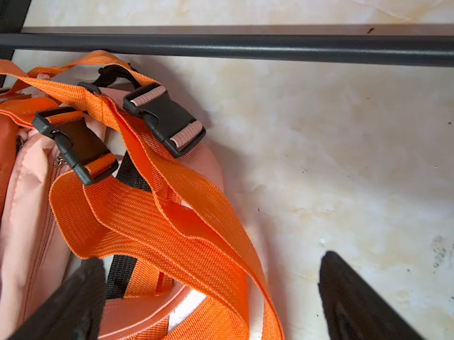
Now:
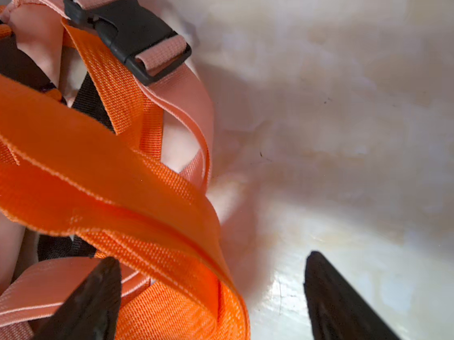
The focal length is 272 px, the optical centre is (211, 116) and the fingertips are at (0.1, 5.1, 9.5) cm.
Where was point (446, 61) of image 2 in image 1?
[378, 148]
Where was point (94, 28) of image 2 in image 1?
[142, 118]
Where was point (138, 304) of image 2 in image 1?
[171, 339]
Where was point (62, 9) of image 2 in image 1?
[121, 104]
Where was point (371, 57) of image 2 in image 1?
[331, 142]
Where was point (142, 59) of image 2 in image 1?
[174, 140]
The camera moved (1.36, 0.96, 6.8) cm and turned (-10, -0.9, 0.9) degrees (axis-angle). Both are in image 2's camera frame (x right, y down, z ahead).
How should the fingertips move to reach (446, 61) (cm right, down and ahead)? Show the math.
Same point in image 1: (378, 148)
Lens distortion: small
Corrected for the turn = (378, 148) rotated by (10, 0.9, -0.9) degrees = (383, 98)
Parallax in x = 383 - 446 = -63 px
Pixels from centre = 383 - 211 = 172 px
Depth = (focal length × move right - pixels from centre × move ahead) / parallax = (272 × 1.36 - 172 × 6.8) / (-63) = (369.92 - 1169.6) / (-63) = -799.68 / (-63) = 12.7 cm
Right of the camera ≈ 11.0 cm
Down from the camera ≈ -2.4 cm
From the fingertips = (right, down, depth) - fingertips = (11.0, -2.4, 12.7) - (0.1, 5.1, 9.5) = (10.9, -7.5, 3.2) cm
Is that point where the fingertips would close? no
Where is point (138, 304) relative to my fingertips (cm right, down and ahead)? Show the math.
Same point in image 1: (171, 339)
Lens distortion: small, but non-square pixels can throw off triangulation
Estimated depth ≈ 15.1 cm
Right of the camera ≈ -4.1 cm
Down from the camera ≈ 9.8 cm
From the fingertips = (right, down, depth) - fingertips = (-4.1, 9.8, 15.1) - (0.1, 5.1, 9.5) = (-4.2, 4.7, 5.6) cm
Is that point where the fingertips would close? no
